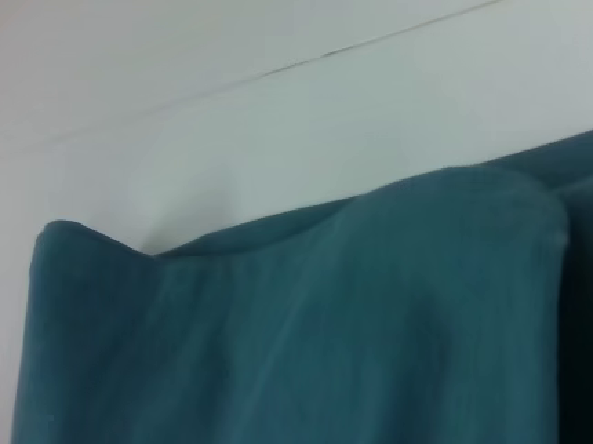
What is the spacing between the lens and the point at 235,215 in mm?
341

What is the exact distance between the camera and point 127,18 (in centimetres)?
46.8

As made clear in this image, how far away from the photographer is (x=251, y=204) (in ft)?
1.11

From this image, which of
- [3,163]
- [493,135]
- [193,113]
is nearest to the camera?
[493,135]

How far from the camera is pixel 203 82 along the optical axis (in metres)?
0.40

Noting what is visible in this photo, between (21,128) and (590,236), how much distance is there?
1.152ft

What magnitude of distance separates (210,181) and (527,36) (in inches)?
5.66

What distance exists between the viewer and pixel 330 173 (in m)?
0.32

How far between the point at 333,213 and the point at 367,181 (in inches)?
0.69

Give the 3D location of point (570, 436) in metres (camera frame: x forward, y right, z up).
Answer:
(0.209, 0.069, -0.054)

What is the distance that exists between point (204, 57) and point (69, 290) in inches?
6.10

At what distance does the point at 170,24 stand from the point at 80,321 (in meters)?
0.20

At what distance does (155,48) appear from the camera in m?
0.44

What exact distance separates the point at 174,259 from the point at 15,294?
0.11 metres

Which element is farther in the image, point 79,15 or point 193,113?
point 79,15

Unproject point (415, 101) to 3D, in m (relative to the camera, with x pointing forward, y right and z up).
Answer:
(0.312, 0.045, 0.045)

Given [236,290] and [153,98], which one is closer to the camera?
[236,290]

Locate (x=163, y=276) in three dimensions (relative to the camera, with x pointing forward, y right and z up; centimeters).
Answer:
(31.8, -5.1, -2.1)

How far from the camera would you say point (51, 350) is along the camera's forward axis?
0.929 ft

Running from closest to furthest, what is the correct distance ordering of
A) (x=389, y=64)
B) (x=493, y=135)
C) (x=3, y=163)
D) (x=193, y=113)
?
(x=493, y=135) < (x=389, y=64) < (x=193, y=113) < (x=3, y=163)

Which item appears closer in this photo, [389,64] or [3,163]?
[389,64]

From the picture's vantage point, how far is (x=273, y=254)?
305mm

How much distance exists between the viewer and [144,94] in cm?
42.3
